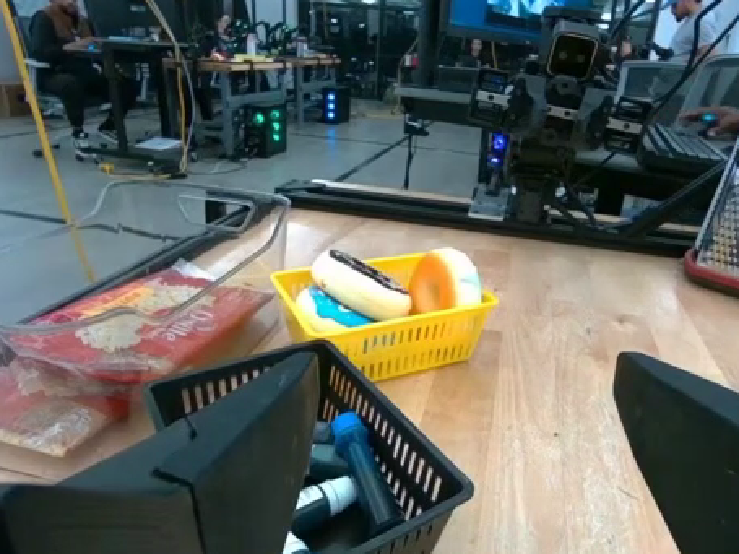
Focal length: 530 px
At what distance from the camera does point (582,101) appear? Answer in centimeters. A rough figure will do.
It's 52 cm away.

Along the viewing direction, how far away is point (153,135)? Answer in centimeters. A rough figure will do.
That's 439 cm.

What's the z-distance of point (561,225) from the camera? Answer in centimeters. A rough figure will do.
71 cm or so.

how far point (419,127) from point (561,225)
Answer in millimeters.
Straight line: 687 mm.

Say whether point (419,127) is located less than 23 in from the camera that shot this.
nope

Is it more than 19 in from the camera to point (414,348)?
nope

